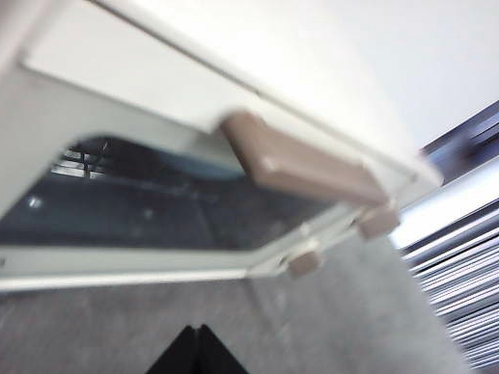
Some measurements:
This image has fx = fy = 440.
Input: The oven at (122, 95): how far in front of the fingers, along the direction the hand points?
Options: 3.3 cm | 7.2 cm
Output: 3.3 cm
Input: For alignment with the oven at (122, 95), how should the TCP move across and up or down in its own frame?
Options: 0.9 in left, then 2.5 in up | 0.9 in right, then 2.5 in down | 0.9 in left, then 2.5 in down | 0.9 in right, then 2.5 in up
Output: 0.9 in left, then 2.5 in up
